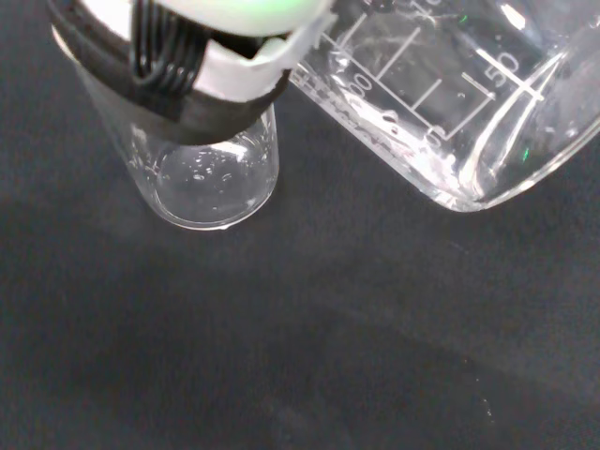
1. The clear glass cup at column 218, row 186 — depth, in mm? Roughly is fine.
243
